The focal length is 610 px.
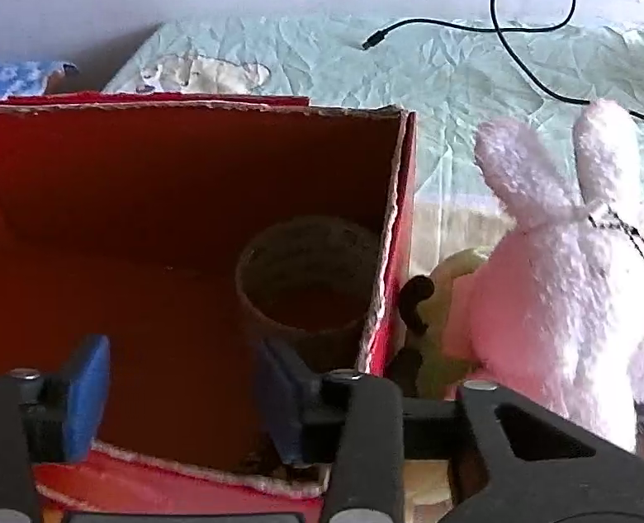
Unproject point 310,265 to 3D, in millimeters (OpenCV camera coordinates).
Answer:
(-6, 2, 342)

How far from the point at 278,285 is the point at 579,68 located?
14.82 inches

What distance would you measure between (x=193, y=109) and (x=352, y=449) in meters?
0.242

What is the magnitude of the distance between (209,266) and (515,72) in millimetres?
339

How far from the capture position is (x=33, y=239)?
1.322 feet

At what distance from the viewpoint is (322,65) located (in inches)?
22.09

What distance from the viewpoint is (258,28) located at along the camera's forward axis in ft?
2.058

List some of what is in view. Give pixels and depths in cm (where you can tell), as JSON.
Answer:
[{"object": "green bedspread", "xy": [475, 71], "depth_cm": 53.2}, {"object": "black cable", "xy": [535, 23]}, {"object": "pink plush rabbit", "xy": [568, 270], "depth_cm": 19.5}]

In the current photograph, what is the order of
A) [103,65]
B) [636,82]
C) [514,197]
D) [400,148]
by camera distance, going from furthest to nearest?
[103,65] > [636,82] > [400,148] > [514,197]

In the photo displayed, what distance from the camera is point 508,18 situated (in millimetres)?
597

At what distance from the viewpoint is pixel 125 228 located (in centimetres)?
36.8

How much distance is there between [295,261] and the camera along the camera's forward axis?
338mm

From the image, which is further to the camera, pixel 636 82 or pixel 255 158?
pixel 636 82

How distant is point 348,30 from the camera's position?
1.994ft

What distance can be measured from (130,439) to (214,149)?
15.9cm

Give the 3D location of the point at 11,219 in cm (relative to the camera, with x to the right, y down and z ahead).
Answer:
(-21.6, -2.8, 39.1)

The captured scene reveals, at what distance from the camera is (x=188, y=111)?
0.290 meters

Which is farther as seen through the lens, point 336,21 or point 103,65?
point 103,65
